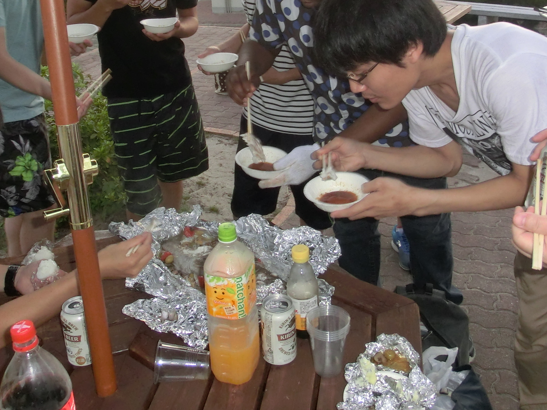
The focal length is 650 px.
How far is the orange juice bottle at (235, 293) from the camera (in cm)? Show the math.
Edges: (225, 222), (237, 384)
Physical size ≈ 29.7 cm
Size in the image = √((237 − 225)² + (384 − 222)²) = 162 px
Distance = focal length × physical size ÷ size in the image = 650 × 29.7 ÷ 162 = 119.2 cm
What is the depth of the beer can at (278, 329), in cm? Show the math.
Edges: (276, 293), (280, 365)
Physical size ≈ 13.9 cm
Size in the image = √((280 − 276)² + (365 − 293)²) = 72 px
Distance = focal length × physical size ÷ size in the image = 650 × 13.9 ÷ 72 = 125.5 cm
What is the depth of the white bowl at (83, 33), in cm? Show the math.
Edges: (67, 31), (99, 28)
Physical size ≈ 10.9 cm
Size in the image = √((99 − 67)² + (31 − 28)²) = 32 px
Distance = focal length × physical size ÷ size in the image = 650 × 10.9 ÷ 32 = 221.4 cm
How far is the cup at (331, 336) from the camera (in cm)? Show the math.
Edges: (328, 306), (328, 376)
Physical size ≈ 13.3 cm
Size in the image = 376 − 306 = 70 px
Distance = focal length × physical size ÷ size in the image = 650 × 13.3 ÷ 70 = 123.5 cm
